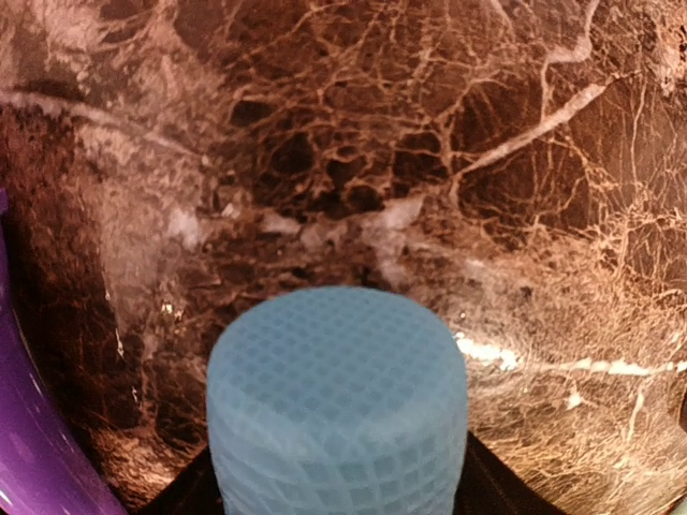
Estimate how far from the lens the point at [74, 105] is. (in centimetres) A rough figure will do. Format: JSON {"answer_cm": 6}
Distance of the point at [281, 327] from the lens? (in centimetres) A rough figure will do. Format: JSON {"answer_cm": 6}
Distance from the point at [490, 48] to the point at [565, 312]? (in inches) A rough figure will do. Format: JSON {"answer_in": 3}
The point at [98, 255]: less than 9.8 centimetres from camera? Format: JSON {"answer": true}
